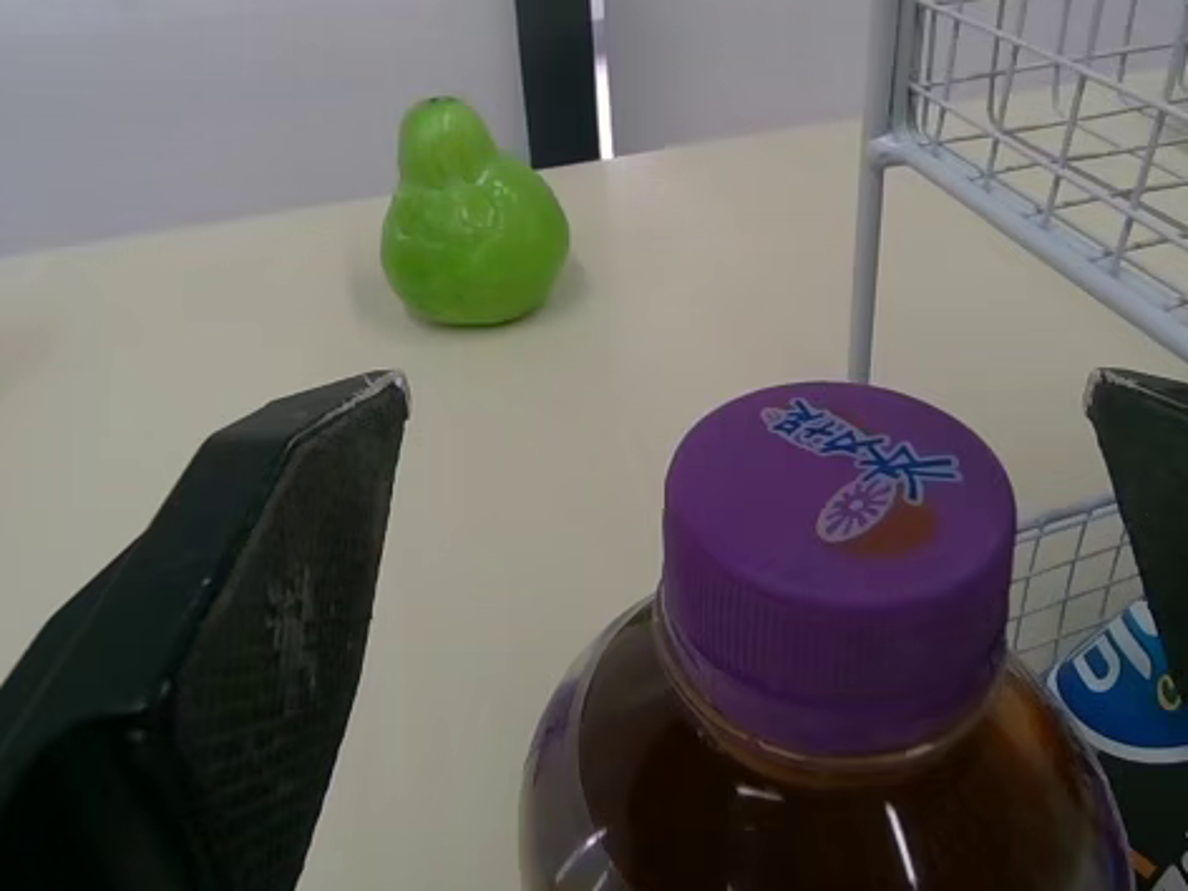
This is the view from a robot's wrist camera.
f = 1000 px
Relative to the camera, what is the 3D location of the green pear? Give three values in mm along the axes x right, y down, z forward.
(-71, -31, 374)
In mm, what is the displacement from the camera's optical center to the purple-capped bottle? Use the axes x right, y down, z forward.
(10, 31, 73)
